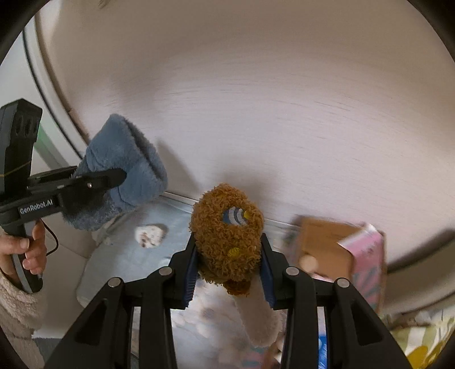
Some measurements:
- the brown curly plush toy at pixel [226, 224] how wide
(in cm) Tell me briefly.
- Around 3.9 centimetres, I'd say.
